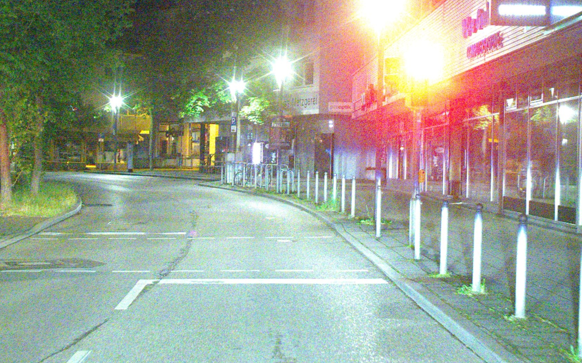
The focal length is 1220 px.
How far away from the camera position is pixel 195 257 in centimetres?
1783

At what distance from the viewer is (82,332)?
10.4m

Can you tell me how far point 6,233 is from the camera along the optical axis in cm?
2245

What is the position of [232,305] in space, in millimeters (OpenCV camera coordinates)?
(-589, 1249, 12328)

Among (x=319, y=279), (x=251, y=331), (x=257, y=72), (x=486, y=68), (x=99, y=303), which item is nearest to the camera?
(x=251, y=331)

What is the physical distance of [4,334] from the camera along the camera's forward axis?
33.6ft

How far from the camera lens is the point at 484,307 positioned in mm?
11506

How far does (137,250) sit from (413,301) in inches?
290

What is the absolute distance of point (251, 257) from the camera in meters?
17.8

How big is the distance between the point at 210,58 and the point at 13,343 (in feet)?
164

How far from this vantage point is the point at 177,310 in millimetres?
11933

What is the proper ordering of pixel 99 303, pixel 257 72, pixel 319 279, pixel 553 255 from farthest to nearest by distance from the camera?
1. pixel 257 72
2. pixel 553 255
3. pixel 319 279
4. pixel 99 303

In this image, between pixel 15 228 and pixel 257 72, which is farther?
pixel 257 72

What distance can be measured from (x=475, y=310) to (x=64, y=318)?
384 cm

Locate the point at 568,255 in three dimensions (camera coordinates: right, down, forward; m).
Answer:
(3.96, 1.06, 17.40)

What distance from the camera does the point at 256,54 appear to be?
194 ft

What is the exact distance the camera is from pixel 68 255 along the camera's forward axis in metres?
18.4

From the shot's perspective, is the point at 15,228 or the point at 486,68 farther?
the point at 486,68

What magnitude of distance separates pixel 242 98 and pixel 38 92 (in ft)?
83.4

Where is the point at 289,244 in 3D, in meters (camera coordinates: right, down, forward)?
(-0.03, 1.05, 20.39)

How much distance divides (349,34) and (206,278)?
46.8m

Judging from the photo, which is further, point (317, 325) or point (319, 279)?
point (319, 279)

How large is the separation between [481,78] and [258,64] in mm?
40954
